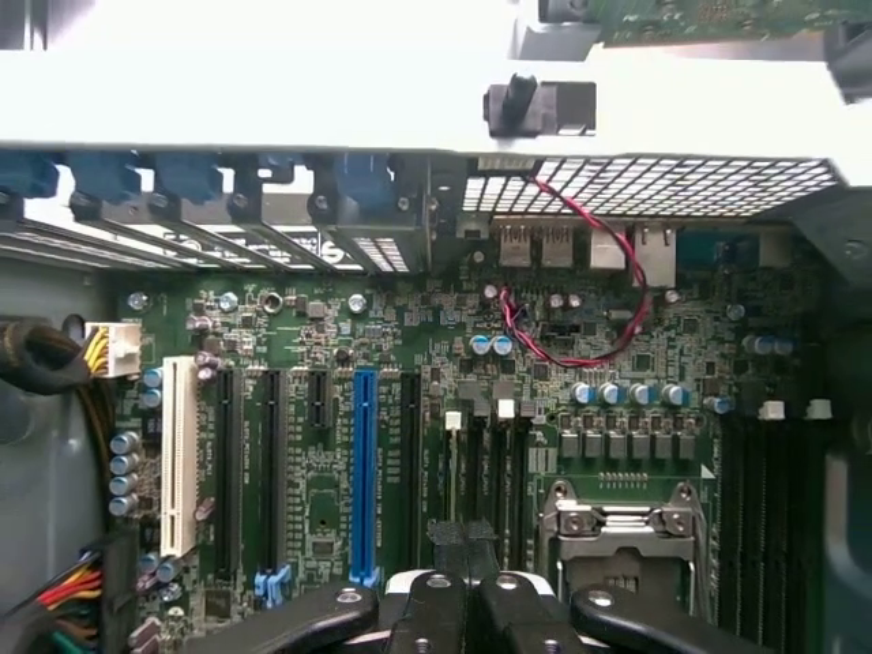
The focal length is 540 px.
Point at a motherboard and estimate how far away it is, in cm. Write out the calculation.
Position in the image: (316, 418)
Endpoints: (114, 459), (725, 430)
Size in the image = sqrt((725 - 114)**2 + (459 - 430)**2) = 612 px
Actual size ~ 27.3 cm
Distance from the camera = focal length * actual size / size in the image = 540 * 27.3 / 612 = 24.1 cm
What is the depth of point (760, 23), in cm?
22.4
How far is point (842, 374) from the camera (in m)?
0.231
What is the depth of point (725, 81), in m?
0.092
